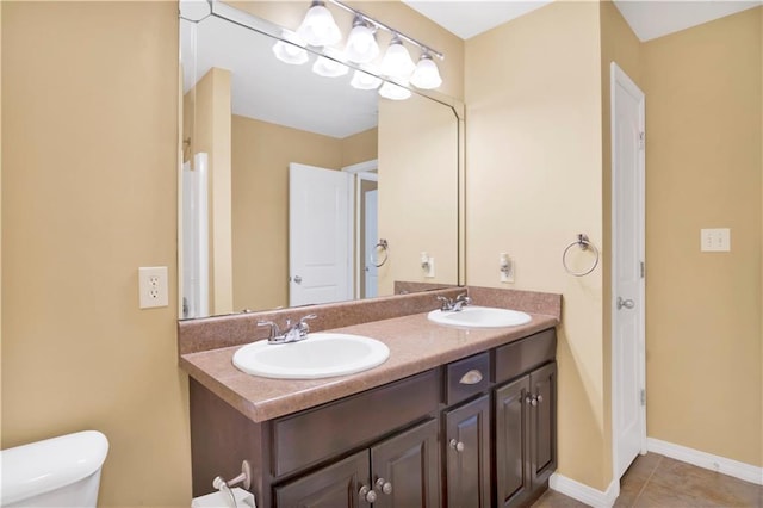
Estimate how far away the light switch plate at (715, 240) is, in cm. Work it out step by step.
Edges: (700, 240), (730, 240)
Real size ≈ 15.7 cm
Apparent size = 730 - 700 = 30 px
Focal length ≈ 390 px
Distance = focal length × real size / apparent size = 390 × 15.7 / 30 = 204.1 cm
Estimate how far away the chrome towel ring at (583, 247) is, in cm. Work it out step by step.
Edges: (594, 244), (567, 273)
Real size ≈ 17.7 cm
Apparent size = √((594 - 567)² + (273 - 244)²) = 40 px
Distance = focal length × real size / apparent size = 390 × 17.7 / 40 = 172.6 cm
